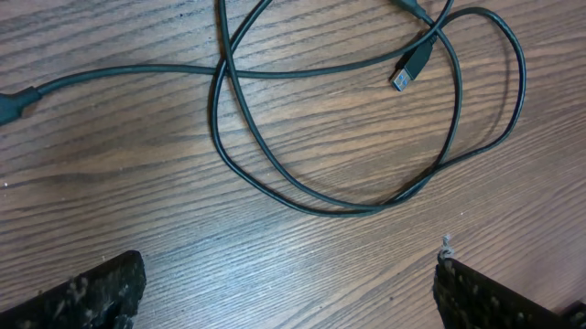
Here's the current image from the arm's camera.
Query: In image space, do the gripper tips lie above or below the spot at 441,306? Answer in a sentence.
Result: The gripper tips appear above the spot at 441,306 in the photo.
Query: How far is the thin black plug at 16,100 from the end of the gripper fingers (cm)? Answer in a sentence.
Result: The gap between the jaw tips and the thin black plug at 16,100 is about 16.4 cm.
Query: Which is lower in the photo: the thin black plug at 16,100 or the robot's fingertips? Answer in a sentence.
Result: In the photo, the robot's fingertips appear lower than the thin black plug at 16,100.
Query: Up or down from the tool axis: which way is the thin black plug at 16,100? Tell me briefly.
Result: It's up.
